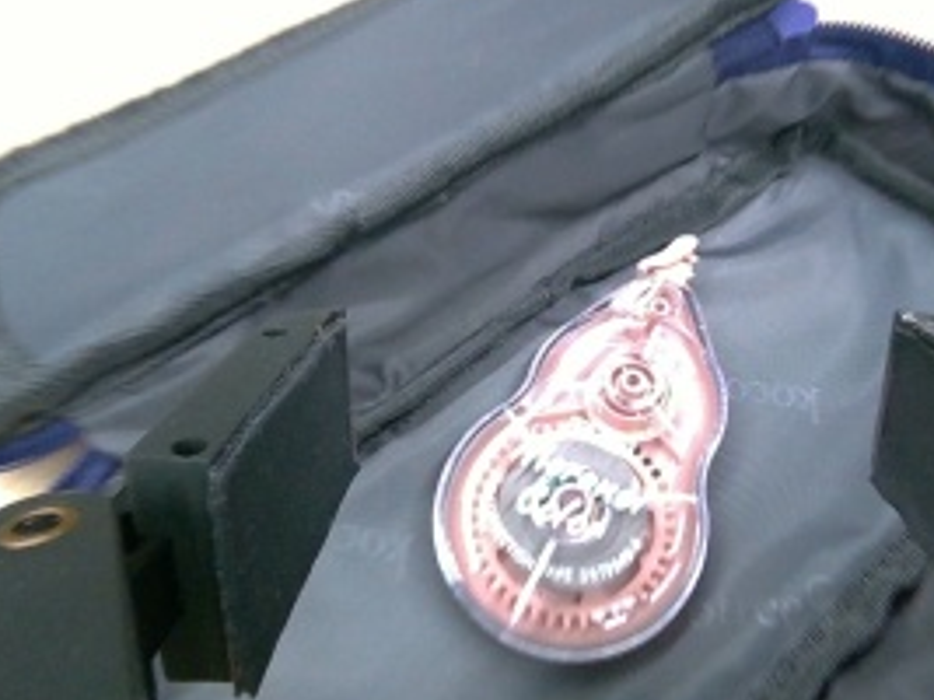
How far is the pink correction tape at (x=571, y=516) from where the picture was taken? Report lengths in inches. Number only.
6.0
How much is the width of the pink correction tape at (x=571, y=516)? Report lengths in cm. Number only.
4.9
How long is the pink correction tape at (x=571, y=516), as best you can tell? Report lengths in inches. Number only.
2.9
